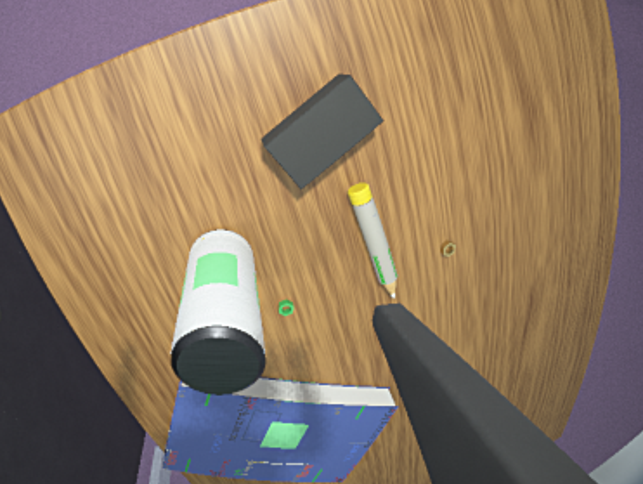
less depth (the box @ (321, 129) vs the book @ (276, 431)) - The box
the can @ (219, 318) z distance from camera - 7.9 in
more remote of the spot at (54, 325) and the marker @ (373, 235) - The spot at (54, 325)
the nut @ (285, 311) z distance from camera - 13.9 in
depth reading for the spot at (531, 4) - 11.3 in
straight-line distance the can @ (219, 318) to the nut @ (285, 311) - 6.1 in
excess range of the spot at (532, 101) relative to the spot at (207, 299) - 4.3 in
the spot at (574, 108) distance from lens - 13.5 in
